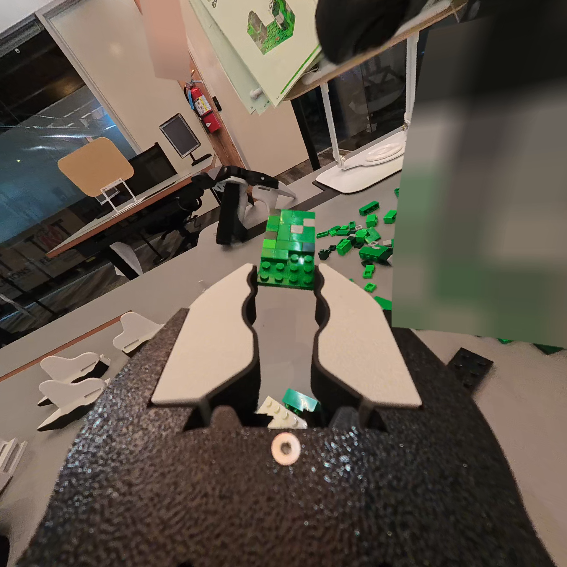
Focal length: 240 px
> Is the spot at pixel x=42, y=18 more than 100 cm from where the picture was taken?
Yes.
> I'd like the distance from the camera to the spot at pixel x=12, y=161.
Around 305 cm.
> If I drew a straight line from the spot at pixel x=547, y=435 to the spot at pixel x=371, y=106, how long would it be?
Around 312 cm.
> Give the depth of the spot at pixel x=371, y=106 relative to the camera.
Around 246 cm.
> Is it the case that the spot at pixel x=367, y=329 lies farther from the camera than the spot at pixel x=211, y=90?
No.
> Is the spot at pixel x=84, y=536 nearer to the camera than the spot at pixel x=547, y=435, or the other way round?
The spot at pixel x=84, y=536.
